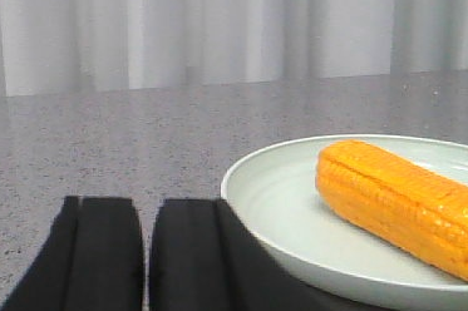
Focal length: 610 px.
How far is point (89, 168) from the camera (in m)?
0.48
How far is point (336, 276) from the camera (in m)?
0.27
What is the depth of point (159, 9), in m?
0.71
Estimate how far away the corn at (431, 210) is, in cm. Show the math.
Real size ≈ 4.2 cm
Endpoints: (410, 253), (447, 179)
Size in the image = √((447 − 410)² + (253 − 179)²) = 83 px
Depth = focal length × real size / size in the image = 610 × 4.2 / 83 = 30.9 cm
